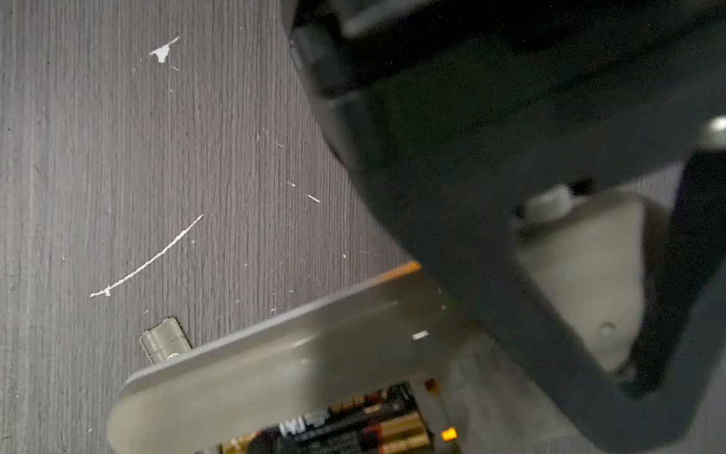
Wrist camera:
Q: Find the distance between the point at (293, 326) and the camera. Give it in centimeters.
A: 9.2
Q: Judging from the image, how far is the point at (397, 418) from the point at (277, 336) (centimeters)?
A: 3.2
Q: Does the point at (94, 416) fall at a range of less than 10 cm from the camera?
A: Nope
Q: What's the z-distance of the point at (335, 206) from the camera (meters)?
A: 0.288
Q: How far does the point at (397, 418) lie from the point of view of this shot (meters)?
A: 0.098
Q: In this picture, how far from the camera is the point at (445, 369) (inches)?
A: 3.6
